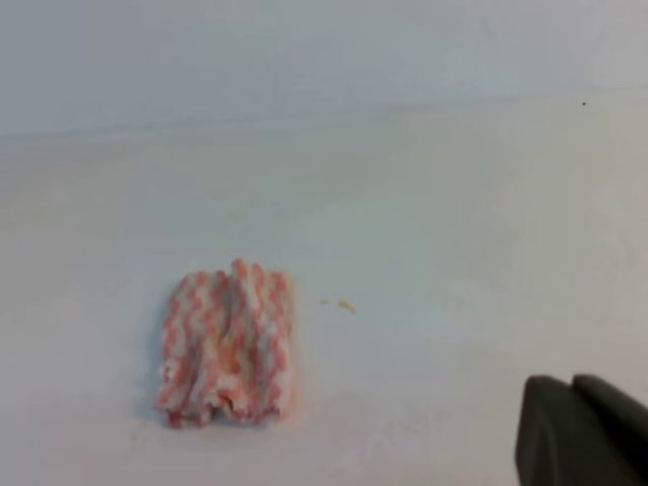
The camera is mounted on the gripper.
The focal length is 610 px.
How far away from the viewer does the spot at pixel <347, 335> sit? 33.9 cm.
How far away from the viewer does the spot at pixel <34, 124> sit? 53.3 cm.
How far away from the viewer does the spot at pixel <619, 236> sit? 40.7 cm.
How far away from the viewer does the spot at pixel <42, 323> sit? 35.1 cm.
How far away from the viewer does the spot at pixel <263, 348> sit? 30.9 cm.
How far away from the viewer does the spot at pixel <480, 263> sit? 38.7 cm.
